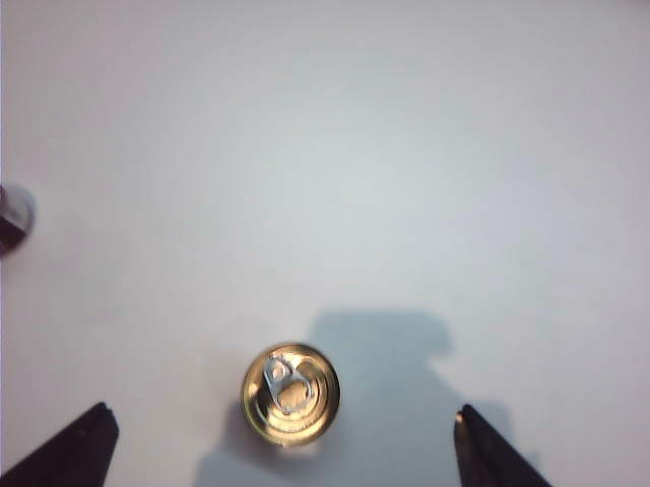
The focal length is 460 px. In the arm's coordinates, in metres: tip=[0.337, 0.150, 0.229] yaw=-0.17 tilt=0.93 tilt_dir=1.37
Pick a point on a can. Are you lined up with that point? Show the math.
Can: at (289, 388)
Where the gripper would land if it went straight down: (305, 425)
Error right in the image ≈ -0.009 m
Error up in the image ≈ 0.019 m
Image right, in the arm's axes = (cos(yaw), sin(yaw)) = (cos(-0.17), sin(-0.17)) = (0.986, -0.169)
Image up, in the arm's axes = (-sin(yaw), cos(yaw)) = (0.169, 0.986)
Move = error right × image right + error up × image up = -0.009 × (0.986, -0.169) + 0.019 × (0.169, 0.986) = (-0.006, 0.020) m
New position = tip + move = (0.337, 0.150) + (-0.006, 0.020) = (0.331, 0.170) m
Length of the move = √((-0.006)² + 0.020²) = 0.021 m
Lined up (within 0.02 m)? 0.021 ≥ 0.02, so no
